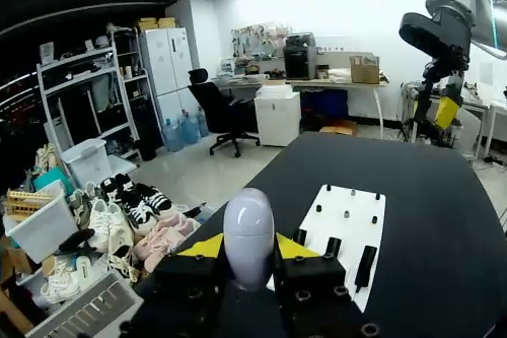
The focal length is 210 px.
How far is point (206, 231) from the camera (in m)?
0.42
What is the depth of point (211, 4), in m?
3.33
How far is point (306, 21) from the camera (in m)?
2.70
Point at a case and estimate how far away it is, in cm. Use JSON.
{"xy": [248, 232], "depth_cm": 8.4}
